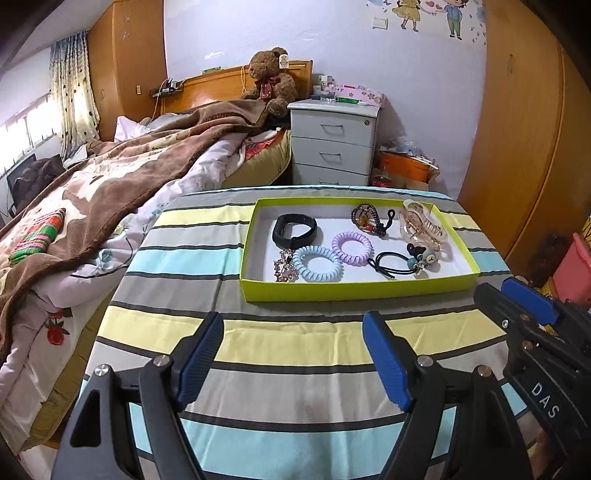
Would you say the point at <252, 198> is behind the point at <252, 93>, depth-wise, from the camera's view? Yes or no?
No

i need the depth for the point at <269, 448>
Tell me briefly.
Roughly 0.126 m from the viewpoint.

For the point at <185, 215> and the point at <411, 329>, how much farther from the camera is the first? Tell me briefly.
by 0.155 m

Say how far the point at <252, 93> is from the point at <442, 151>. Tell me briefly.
I'd say 1.179 m.

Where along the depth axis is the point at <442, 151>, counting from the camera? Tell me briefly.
The point at <442, 151> sits about 1.076 m away.

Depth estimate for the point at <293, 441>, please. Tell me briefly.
Roughly 0.130 m from the viewpoint.

